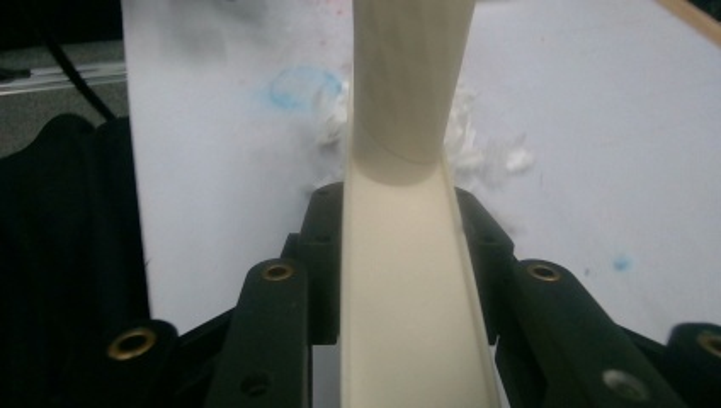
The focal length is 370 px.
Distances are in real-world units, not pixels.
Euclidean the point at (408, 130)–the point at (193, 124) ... 16.7 cm
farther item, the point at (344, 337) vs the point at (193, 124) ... The point at (193, 124)
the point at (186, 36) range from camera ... 25.7 cm
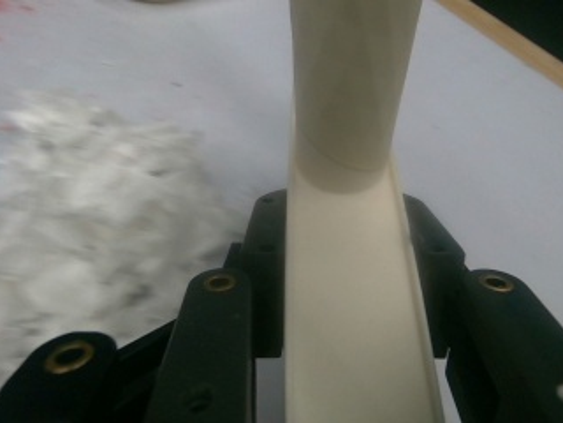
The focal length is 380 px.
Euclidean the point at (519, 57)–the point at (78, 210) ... 38.9 cm
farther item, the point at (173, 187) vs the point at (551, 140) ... The point at (551, 140)
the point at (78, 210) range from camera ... 16.0 cm
